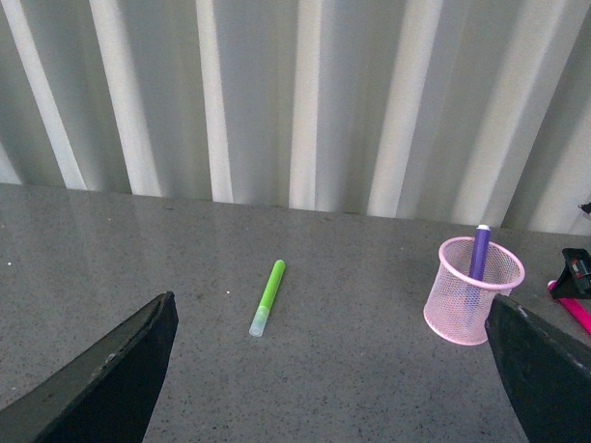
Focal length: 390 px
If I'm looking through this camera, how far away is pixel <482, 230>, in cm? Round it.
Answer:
~45 centimeters.
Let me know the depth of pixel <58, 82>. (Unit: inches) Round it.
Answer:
~25 inches.
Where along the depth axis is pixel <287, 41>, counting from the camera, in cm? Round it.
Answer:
~58 centimeters.
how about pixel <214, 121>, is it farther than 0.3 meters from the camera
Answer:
Yes.
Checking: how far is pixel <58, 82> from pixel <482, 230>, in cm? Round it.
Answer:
~67 centimeters.
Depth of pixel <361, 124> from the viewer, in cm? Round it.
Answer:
~64 centimeters.
